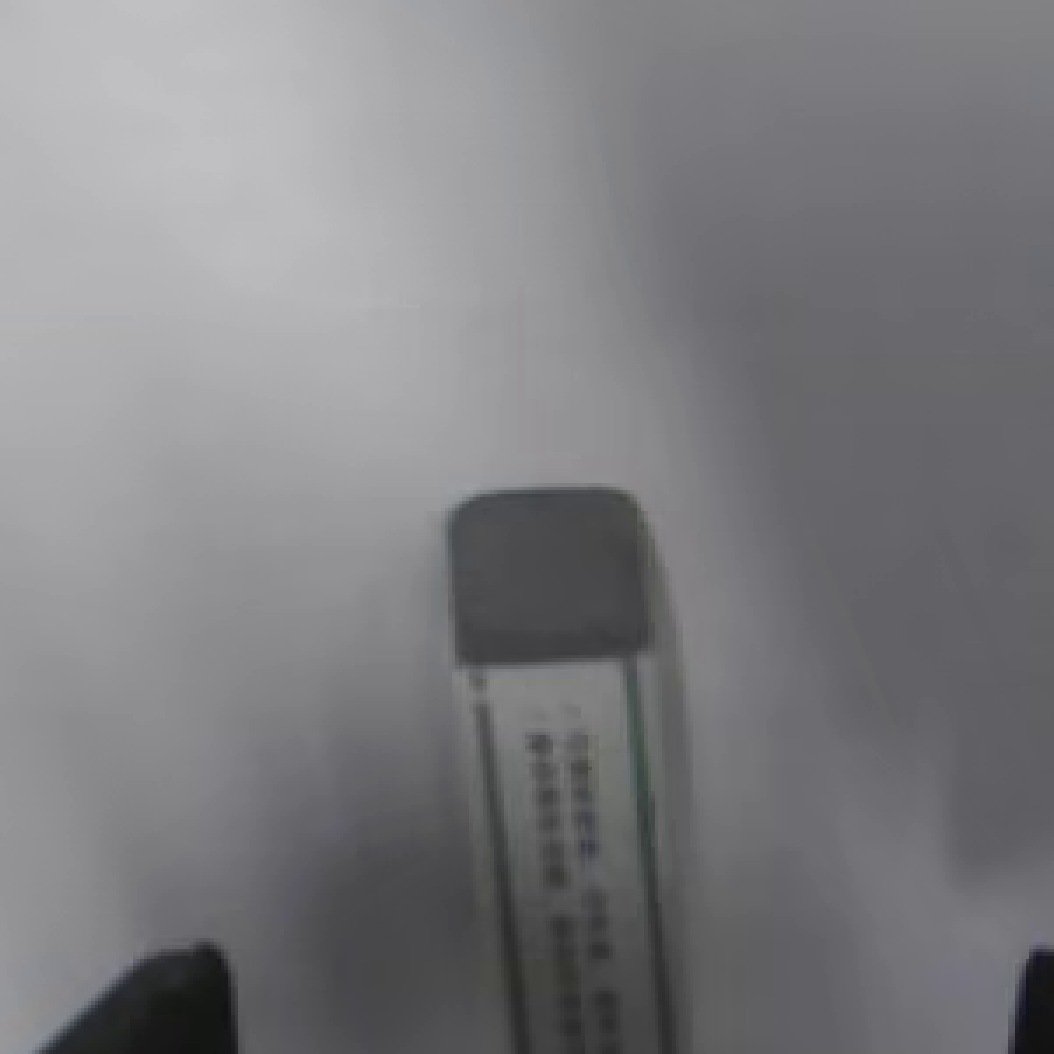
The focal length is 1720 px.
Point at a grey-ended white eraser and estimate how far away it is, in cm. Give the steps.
Pixel: (555, 572)
Edge pixels: (481, 880), (673, 864)
Apparent span = √((673 − 481)² + (880 − 864)²) = 193 px
True span ≈ 1.6 cm
Depth = focal length × true span / apparent span = 1720 × 1.6 / 193 = 14.3 cm
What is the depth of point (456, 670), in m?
0.13
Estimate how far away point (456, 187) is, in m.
0.13
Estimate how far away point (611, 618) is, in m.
0.13
